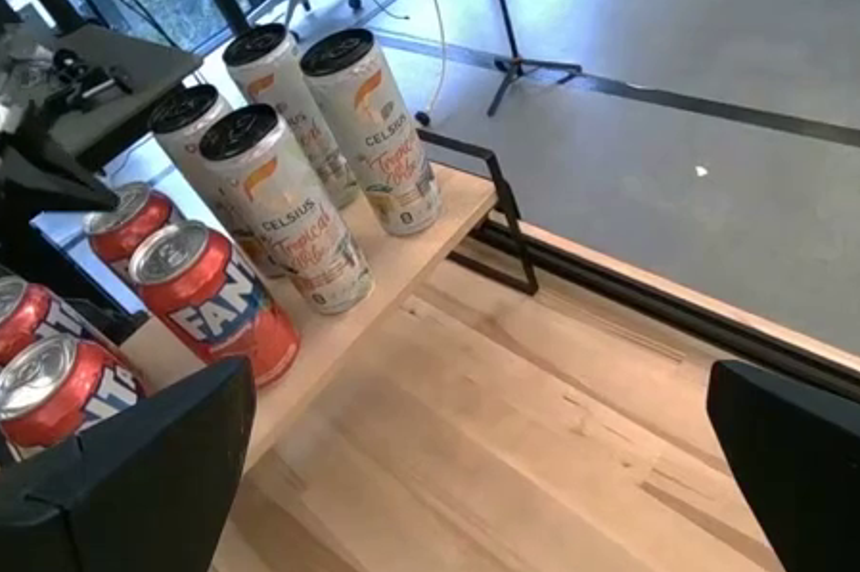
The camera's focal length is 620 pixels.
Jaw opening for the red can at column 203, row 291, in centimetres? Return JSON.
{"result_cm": 6}

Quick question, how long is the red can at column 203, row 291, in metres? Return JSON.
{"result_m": 0.13}

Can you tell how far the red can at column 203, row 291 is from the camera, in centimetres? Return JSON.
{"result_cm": 37}

